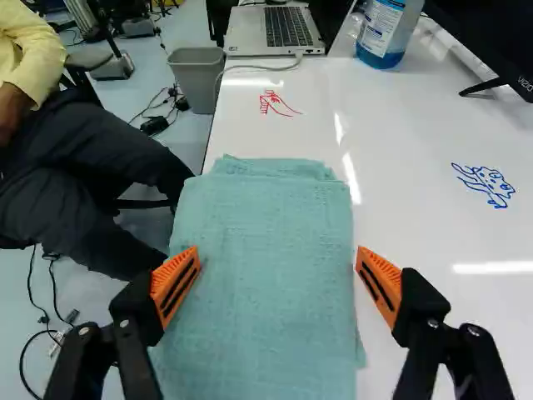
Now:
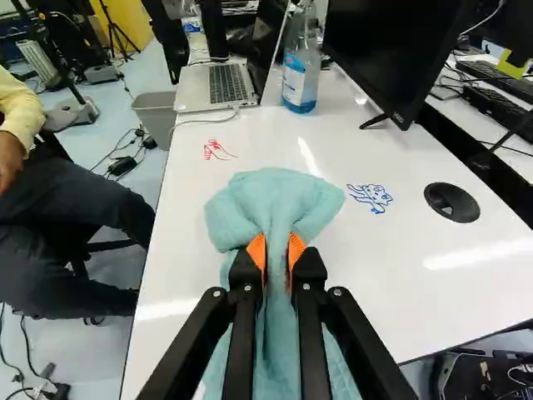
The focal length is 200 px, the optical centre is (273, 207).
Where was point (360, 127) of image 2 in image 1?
[460, 93]
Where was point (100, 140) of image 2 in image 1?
[133, 97]
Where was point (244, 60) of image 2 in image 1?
[305, 4]
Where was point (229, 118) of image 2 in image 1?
[290, 67]
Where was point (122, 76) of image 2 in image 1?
[158, 31]
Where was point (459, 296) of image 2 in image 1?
out of view
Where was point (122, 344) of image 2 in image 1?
hidden
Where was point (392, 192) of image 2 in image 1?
[514, 182]
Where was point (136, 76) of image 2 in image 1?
[172, 32]
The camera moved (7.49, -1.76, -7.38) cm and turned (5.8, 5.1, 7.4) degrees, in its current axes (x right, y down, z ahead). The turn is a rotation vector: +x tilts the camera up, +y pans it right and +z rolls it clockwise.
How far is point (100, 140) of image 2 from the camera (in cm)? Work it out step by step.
Same point in image 1: (133, 97)
Lens distortion: small
With the camera's turn undone = (133, 97) rotated by (-5.8, -5.1, -7.4) degrees = (100, 135)
Shift in y = 135 - 140 = -5 px, too small to triangulate
Depth ~ 178.3 cm
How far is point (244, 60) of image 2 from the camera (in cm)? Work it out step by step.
Same point in image 1: (305, 4)
Lens distortion: too large to triangulate
Depth ~ 76.7 cm
